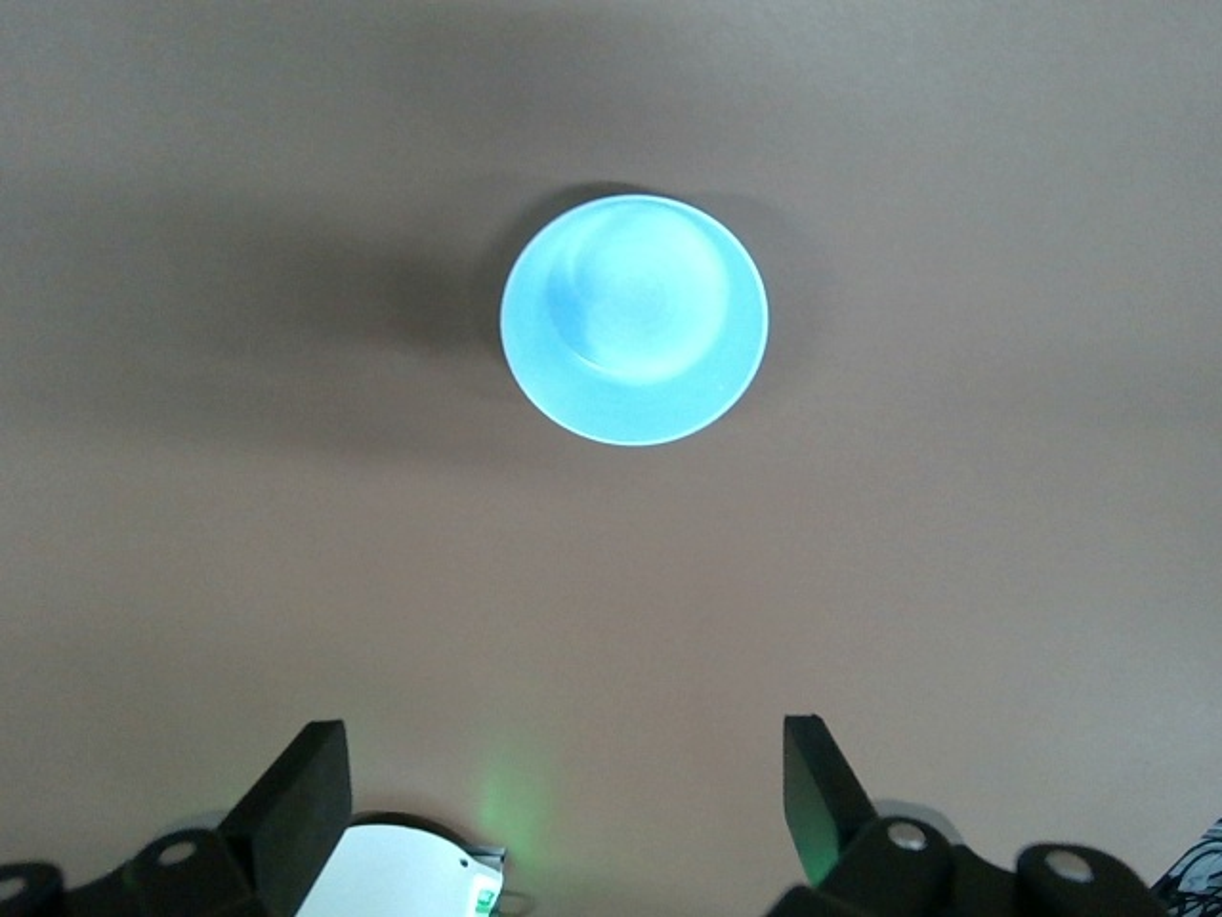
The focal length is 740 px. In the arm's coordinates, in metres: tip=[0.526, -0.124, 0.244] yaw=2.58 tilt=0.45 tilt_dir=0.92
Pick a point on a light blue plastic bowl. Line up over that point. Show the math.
Light blue plastic bowl: pixel (634, 306)
Going straight down, the gripper lands at: (607, 317)
Offset right in the image ≈ 0.014 m
Offset up in the image ≈ 0.006 m
Image right, in the arm's axes = (cos(yaw), sin(yaw)) = (cos(2.58), sin(2.58)) = (-0.846, 0.533)
Image up, in the arm's axes = (-sin(yaw), cos(yaw)) = (-0.533, -0.846)
Move = offset right · image right + offset up · image up = 0.014 · (-0.846, 0.533) + 0.006 · (-0.533, -0.846) = (-0.015, 0.002) m
Target = tip + move = (0.526, -0.124) + (-0.015, 0.002) = (0.511, -0.122) m
Length of the move = √((-0.015)² + 0.002²) = 0.015 m
Lined up before the move (within 0.02 m)? 0.015 < 0.02, so yes
